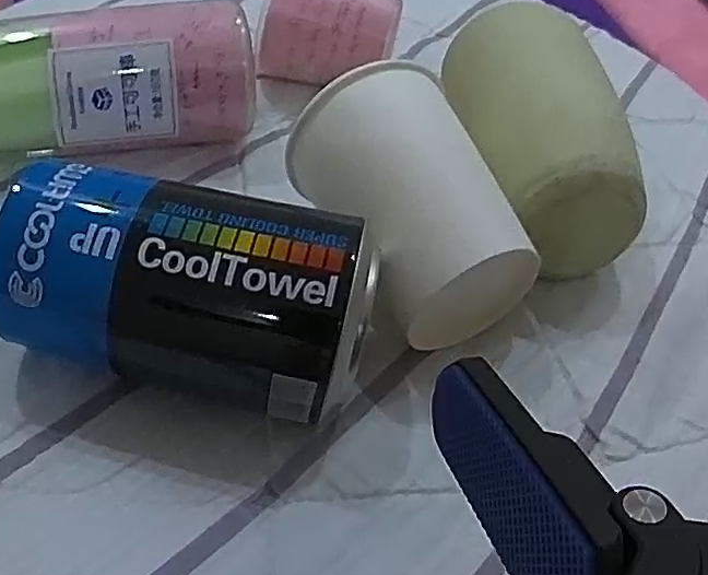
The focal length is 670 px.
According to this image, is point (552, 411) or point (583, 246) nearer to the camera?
point (552, 411)

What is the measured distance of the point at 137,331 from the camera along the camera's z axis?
18.0cm

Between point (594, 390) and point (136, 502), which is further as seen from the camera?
point (594, 390)

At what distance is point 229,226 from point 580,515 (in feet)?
0.42

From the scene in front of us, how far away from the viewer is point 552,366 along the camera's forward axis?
24.0cm

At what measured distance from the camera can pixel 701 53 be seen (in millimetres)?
787

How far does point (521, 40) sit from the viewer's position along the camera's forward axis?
267mm

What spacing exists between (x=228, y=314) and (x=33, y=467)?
0.260 ft

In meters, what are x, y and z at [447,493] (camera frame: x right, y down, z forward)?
(0.032, 0.063, 0.202)

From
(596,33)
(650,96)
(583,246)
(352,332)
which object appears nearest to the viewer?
(352,332)

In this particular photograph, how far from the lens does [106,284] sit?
0.18 meters

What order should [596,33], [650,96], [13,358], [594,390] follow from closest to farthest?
[13,358], [594,390], [650,96], [596,33]

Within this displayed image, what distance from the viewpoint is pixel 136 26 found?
0.26m

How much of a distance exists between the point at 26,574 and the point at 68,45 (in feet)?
0.69

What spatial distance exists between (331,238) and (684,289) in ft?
0.57

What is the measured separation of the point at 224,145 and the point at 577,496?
0.26 meters

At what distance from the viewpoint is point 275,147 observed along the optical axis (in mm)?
314

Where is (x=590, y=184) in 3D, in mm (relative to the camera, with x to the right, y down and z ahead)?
(87, -33, 232)

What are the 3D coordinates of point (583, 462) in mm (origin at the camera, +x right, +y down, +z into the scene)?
(34, 26, 92)

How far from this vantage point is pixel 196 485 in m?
0.19

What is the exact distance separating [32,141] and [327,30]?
154 mm

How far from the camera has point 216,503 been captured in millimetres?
190

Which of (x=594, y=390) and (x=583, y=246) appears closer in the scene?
(x=594, y=390)
